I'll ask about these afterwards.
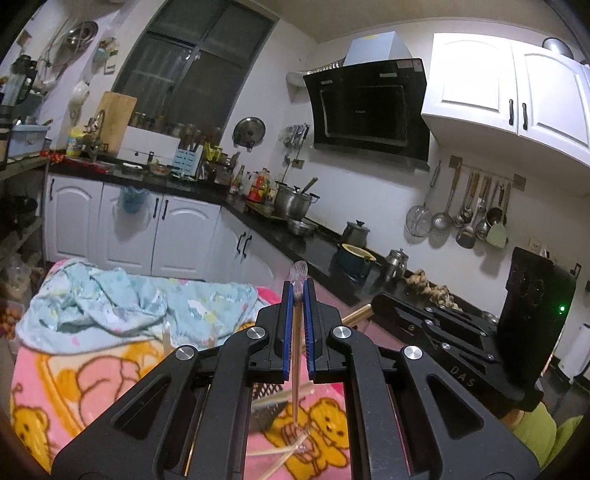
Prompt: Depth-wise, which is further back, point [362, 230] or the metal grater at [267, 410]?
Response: point [362, 230]

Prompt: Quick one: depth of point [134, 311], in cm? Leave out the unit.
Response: 39.2

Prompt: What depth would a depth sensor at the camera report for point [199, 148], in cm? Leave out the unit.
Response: 171.5

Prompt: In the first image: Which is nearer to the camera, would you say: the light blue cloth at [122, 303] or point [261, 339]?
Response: point [261, 339]

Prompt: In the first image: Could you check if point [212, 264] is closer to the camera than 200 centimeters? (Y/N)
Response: Y

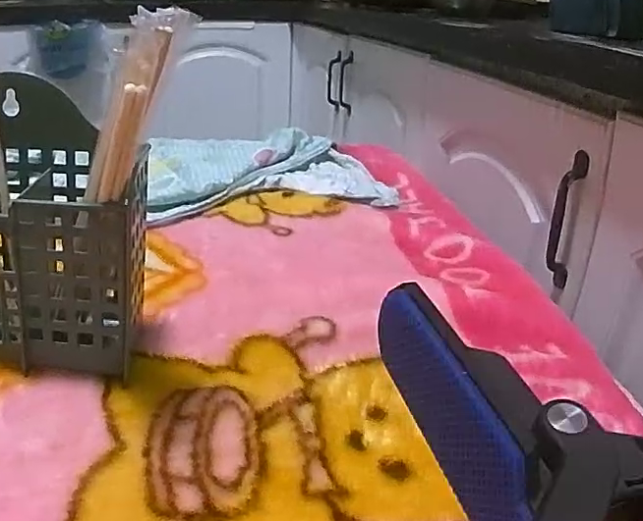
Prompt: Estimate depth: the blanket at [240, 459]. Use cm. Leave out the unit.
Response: 28.0

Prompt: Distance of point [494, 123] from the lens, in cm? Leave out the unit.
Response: 65.0

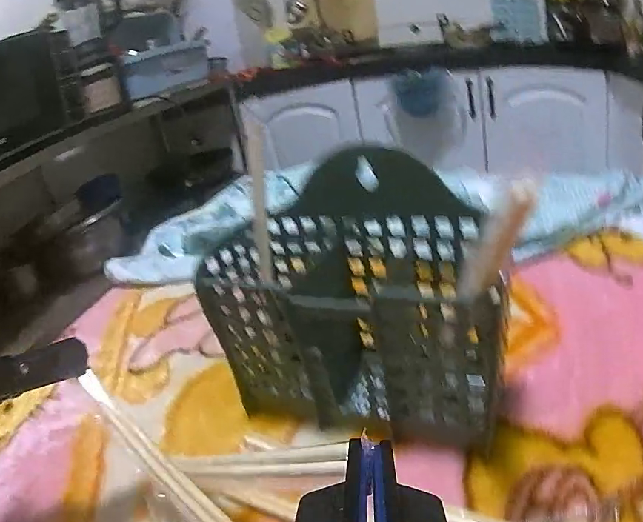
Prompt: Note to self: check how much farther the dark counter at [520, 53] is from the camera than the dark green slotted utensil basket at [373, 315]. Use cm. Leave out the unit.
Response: 98.5

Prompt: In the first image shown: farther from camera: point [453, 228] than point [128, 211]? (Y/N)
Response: N

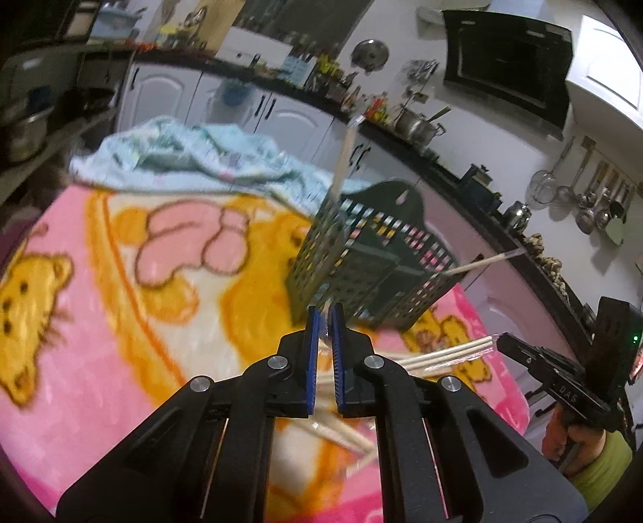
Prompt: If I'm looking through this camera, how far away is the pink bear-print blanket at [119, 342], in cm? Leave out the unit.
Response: 14.0

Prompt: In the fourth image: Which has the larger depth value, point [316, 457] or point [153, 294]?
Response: point [153, 294]

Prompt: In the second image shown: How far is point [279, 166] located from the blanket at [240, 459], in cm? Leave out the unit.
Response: 44.0

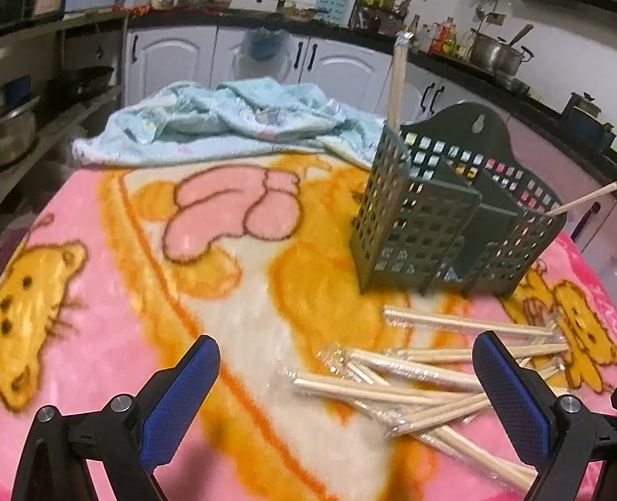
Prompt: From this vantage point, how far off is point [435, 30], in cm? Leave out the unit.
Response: 130.6

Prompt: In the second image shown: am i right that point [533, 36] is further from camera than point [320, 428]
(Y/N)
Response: Y

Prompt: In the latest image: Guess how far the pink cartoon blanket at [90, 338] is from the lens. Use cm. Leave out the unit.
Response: 17.0

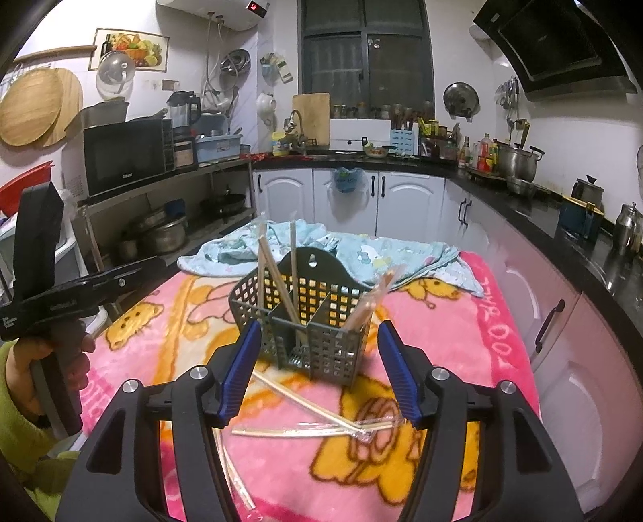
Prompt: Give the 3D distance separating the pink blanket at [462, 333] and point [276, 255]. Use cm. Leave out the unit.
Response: 45.3

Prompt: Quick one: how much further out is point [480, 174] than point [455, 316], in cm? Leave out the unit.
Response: 43.8

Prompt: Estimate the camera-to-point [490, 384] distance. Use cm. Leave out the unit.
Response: 26.5

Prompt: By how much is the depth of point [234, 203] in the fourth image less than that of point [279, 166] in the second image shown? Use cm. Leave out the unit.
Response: 31.2

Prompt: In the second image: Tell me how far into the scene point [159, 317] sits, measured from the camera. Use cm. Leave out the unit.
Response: 38.6

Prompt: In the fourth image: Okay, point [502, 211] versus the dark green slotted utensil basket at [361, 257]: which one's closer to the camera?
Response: dark green slotted utensil basket at [361, 257]

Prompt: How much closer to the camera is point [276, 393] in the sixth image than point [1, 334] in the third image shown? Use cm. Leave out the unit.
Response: 60.3

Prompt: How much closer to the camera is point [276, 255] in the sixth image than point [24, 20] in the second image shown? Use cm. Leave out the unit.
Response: 70.6

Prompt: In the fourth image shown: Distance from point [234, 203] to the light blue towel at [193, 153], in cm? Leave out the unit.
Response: 11.8

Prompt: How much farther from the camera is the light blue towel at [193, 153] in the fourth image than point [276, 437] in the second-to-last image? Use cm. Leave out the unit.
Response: 18.9

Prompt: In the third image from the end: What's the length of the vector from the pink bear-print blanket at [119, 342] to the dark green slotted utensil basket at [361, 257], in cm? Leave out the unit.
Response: 21.6

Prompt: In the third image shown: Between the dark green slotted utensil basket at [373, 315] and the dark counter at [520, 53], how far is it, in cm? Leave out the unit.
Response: 132.9

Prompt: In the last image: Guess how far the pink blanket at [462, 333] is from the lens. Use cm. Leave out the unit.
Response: 36.6

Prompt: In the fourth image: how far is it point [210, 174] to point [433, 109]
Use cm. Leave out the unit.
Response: 162.5

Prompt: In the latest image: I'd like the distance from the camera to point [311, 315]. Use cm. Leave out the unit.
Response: 35.7

